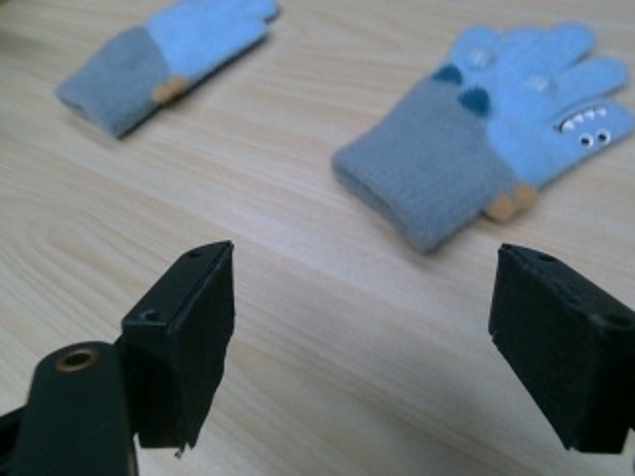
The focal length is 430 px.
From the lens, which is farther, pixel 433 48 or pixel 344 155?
pixel 433 48

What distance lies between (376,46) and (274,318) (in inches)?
6.15

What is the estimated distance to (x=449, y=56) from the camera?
8.06 inches

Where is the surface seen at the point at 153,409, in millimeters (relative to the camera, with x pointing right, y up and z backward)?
(-26, -27, -68)

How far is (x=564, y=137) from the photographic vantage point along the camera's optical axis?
0.162 m

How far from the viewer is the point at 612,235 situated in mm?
146

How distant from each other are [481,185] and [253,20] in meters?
0.169

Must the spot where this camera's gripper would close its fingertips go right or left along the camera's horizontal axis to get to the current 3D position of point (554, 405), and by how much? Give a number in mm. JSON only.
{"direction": "right", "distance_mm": 32}

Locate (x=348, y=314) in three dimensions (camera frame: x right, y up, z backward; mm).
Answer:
(10, -26, -147)

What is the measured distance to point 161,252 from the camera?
17.6cm

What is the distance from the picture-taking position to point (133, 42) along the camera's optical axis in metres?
0.242

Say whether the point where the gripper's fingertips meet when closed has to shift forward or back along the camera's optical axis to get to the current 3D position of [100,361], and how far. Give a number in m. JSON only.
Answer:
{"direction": "back", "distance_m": 0.050}

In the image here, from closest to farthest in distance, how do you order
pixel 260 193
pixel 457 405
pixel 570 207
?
pixel 457 405
pixel 570 207
pixel 260 193

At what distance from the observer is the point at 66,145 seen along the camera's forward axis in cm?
22.6

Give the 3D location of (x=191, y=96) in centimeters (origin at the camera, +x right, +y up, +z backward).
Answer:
(-6.7, 7.6, -23.0)

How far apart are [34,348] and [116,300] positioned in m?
0.034

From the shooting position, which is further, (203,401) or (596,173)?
(596,173)

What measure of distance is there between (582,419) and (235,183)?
0.506 ft

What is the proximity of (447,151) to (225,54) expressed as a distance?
0.138 m

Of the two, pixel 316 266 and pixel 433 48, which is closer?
pixel 316 266

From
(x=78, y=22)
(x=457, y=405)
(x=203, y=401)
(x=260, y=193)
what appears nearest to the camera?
(x=203, y=401)

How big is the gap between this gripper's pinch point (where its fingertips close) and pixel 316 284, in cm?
4.5

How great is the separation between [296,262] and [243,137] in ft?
0.252

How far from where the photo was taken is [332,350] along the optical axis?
0.141 metres

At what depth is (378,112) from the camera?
0.199 meters

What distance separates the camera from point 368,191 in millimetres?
163

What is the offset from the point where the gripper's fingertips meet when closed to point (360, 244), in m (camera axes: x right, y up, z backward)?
(0.006, 0.004, -0.049)
